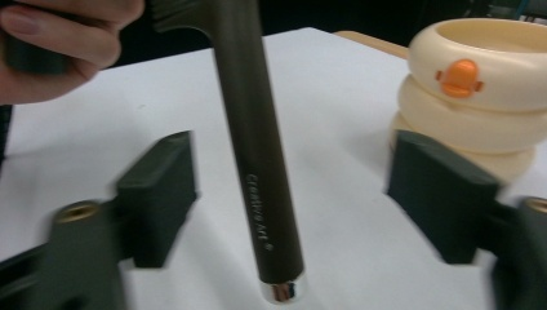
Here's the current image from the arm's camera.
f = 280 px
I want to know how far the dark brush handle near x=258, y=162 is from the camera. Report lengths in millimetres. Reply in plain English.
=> That's 100 millimeters.
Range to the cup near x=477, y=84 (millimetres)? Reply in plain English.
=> Approximately 159 millimeters.
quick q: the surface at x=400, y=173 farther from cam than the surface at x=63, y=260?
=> Yes.
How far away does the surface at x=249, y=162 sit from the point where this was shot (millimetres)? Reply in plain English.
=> The surface at x=249, y=162 sits about 100 millimeters away.
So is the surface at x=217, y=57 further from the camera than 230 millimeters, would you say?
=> No.
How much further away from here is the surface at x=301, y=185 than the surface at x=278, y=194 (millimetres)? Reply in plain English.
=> Looks like 117 millimeters.
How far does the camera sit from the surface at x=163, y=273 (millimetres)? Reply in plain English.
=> It's roughly 167 millimeters from the lens.
